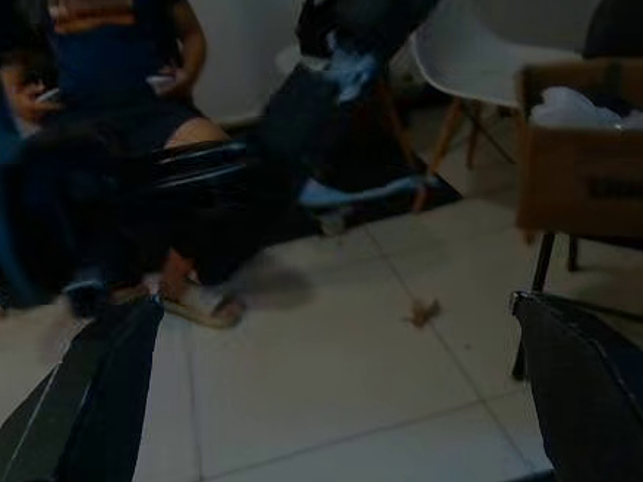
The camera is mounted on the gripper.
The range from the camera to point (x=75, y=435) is 2.7 inches.
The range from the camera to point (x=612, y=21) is 41.0 inches.
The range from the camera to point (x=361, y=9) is 8.3 inches.
